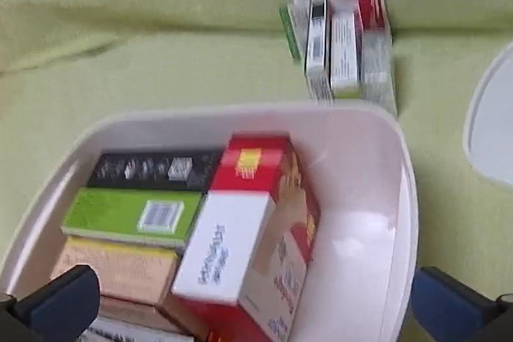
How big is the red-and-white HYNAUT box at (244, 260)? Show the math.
Real size ~ 14.7 cm
Edges: (223, 338), (279, 135)
Size in the image = sqrt((279 - 223)**2 + (338 - 135)**2) = 211 px
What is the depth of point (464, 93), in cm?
46.2
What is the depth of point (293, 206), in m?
0.345
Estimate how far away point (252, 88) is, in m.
0.584
